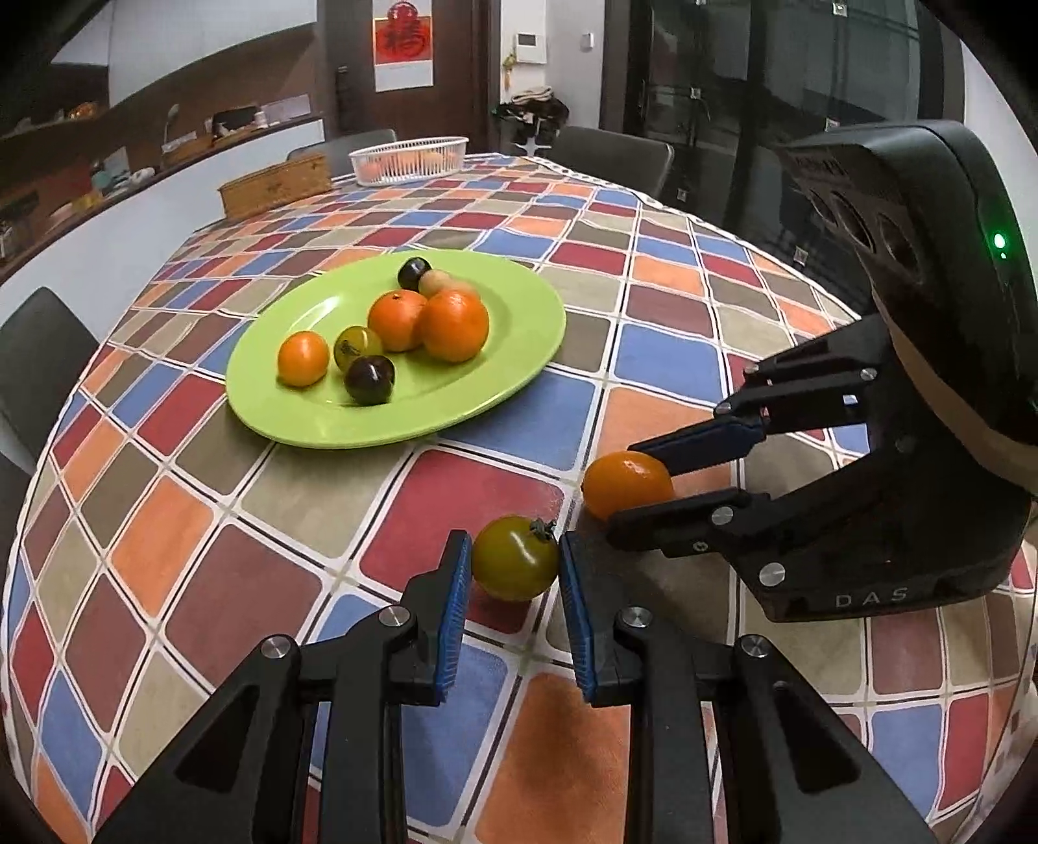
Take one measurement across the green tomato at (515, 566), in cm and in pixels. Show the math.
Physical span: about 2.6 cm
Edge pixels: (515, 515), (515, 601)
Apparent span = 601 - 515 = 86 px
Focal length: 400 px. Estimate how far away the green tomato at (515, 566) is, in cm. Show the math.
Distance = focal length * physical span / apparent span = 400 * 2.6 / 86 = 12.1 cm
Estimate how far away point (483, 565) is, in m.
0.116
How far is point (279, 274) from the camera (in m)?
0.346
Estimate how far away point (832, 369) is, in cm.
11.7
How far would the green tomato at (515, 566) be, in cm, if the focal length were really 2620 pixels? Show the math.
Distance = focal length * physical span / apparent span = 2620 * 2.6 / 86 = 79.2 cm
